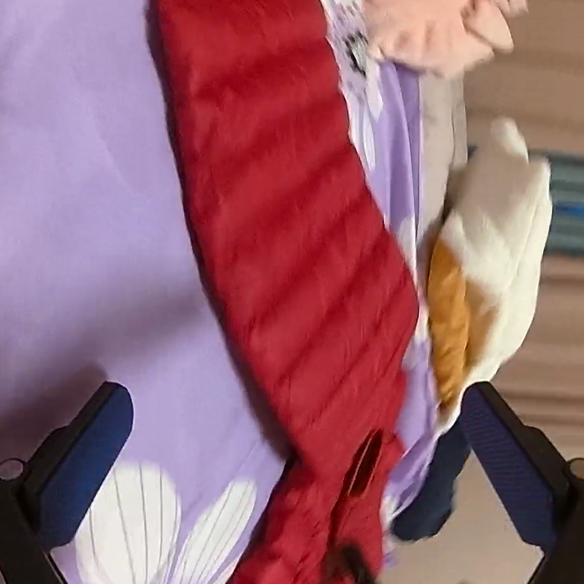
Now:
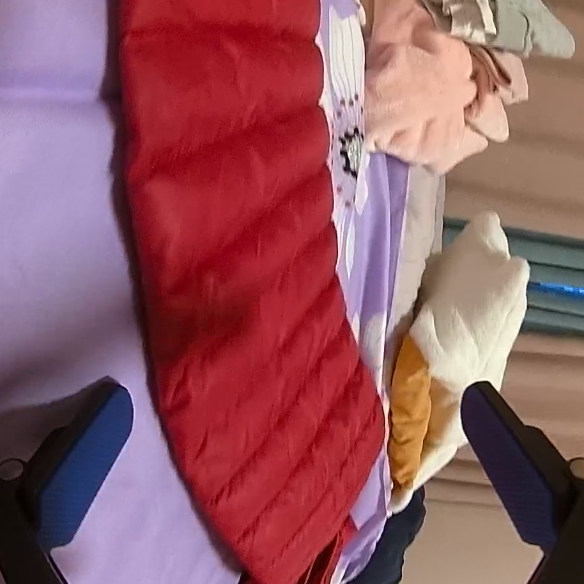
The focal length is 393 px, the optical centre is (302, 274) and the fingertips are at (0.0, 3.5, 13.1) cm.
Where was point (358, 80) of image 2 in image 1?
out of view
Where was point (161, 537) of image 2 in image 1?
[195, 376]
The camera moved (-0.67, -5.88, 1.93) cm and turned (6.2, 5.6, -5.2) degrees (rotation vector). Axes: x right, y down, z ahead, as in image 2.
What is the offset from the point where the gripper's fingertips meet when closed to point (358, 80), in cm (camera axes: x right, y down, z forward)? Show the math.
In image 1: out of view, so can't triangulate
Estimated depth ≈ 30.4 cm
Right of the camera ≈ 4.8 cm
Down from the camera ≈ -16.6 cm
Offset = (right, down, depth) - fingertips = (4.8, -16.6, 30.4) - (0.0, 3.5, 13.1) = (4.8, -20.1, 17.3) cm
Would closing now pinch that exact spot? no
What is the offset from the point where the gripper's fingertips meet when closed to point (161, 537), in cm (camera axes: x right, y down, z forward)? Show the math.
In image 1: (195, 376)
Lens distortion: too large to triangulate
Estimated depth ≈ 14.1 cm
Right of the camera ≈ -6.4 cm
Down from the camera ≈ 12.0 cm
Offset = (right, down, depth) - fingertips = (-6.4, 12.0, 14.1) - (0.0, 3.5, 13.1) = (-6.4, 8.5, 1.0) cm
Would closing now pinch that exact spot? no
